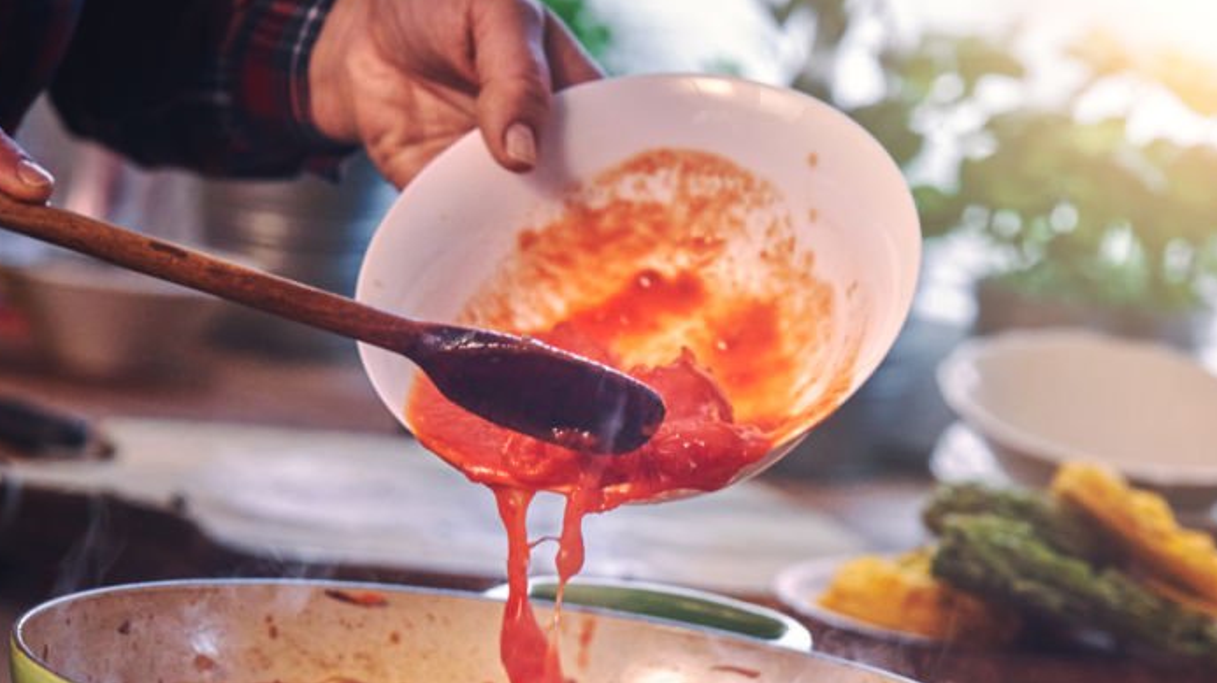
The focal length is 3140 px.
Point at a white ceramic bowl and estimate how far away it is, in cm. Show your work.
Location: (631, 125)
Opposite edges: (388, 216), (912, 216)
Size in pixels = 912 - 388 = 524 px
True size ≈ 19.1 cm
Distance from the camera = focal length * true size / size in pixels = 3140 * 19.1 / 524 = 114.5 cm
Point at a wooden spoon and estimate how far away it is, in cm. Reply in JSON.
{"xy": [432, 346], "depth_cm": 100.0}
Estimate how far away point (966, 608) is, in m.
1.445
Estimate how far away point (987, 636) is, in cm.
144.5
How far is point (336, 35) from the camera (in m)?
1.253
